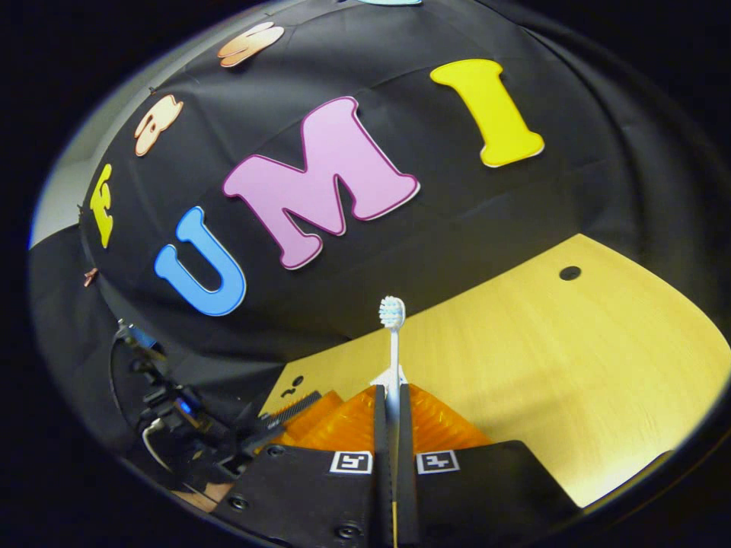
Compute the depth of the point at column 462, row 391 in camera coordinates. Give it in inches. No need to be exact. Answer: That's 14 in.
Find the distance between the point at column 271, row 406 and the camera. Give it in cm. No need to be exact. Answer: Close to 66 cm.
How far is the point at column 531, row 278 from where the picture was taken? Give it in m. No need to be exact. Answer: Depth: 0.47 m.
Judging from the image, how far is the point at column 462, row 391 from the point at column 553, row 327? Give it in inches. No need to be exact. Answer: About 8 in, straight-line.
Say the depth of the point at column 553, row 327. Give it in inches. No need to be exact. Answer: The point at column 553, row 327 sits about 13 in away.
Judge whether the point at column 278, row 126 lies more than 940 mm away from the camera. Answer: No.
